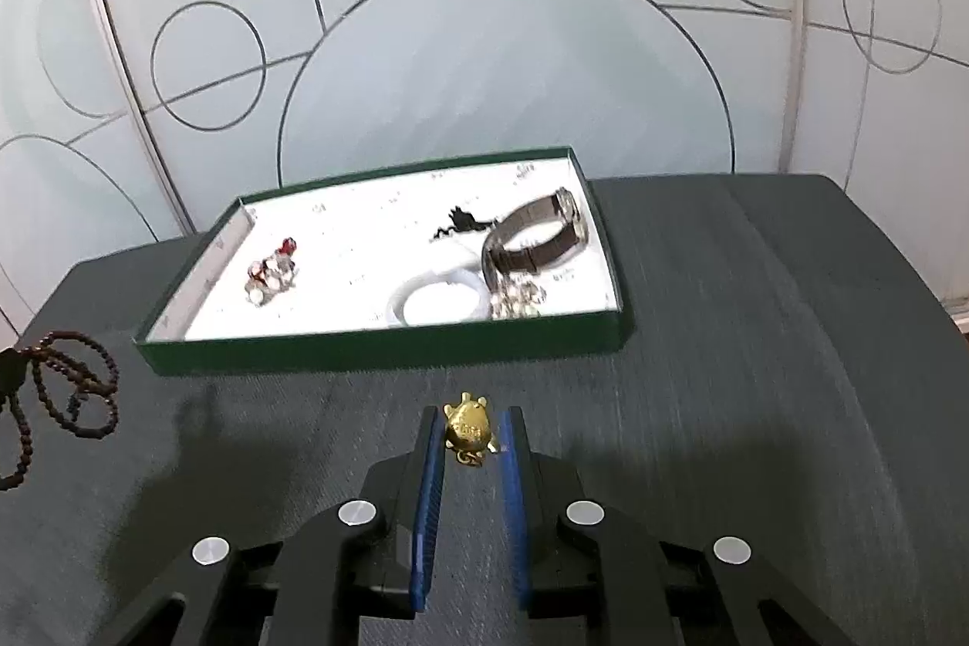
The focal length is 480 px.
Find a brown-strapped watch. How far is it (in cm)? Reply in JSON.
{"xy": [560, 208], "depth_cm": 35.3}
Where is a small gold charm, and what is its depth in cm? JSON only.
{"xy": [470, 438], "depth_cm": 12.0}
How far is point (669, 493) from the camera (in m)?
0.20
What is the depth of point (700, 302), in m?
0.29
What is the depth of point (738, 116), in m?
0.41
